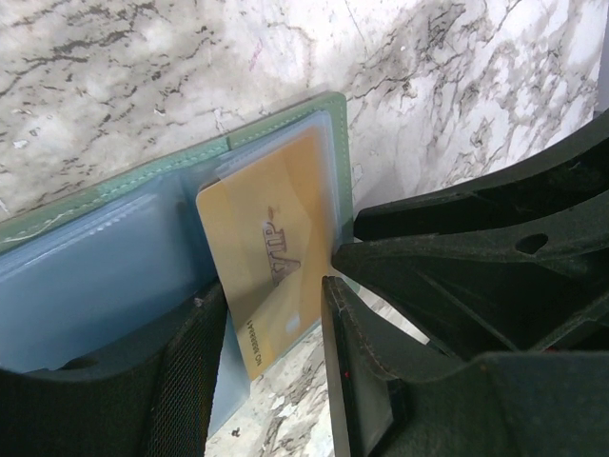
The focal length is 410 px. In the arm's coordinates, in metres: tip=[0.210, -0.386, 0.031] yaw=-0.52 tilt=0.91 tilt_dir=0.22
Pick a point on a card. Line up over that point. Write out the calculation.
Card: pixel (265, 209)
Spot straight below the gripper: (253, 275)
Gap right in the image: about 0.006 m
Gap up in the image: about 0.025 m
Image right, in the arm's axes = (cos(yaw), sin(yaw)) = (cos(-0.52), sin(-0.52)) = (0.868, -0.497)
Image up, in the arm's axes = (-sin(yaw), cos(yaw)) = (0.497, 0.868)
Move = gap right * image right + gap up * image up = 0.006 * (0.868, -0.497) + 0.025 * (0.497, 0.868) = (0.018, 0.019) m
Target = tip + move = (0.210, -0.386) + (0.018, 0.019) = (0.228, -0.367) m
Length of the move = sqrt(0.018^2 + 0.019^2) = 0.026 m
Lined up already (within 0.02 m)? 0.026 >= 0.02, so no
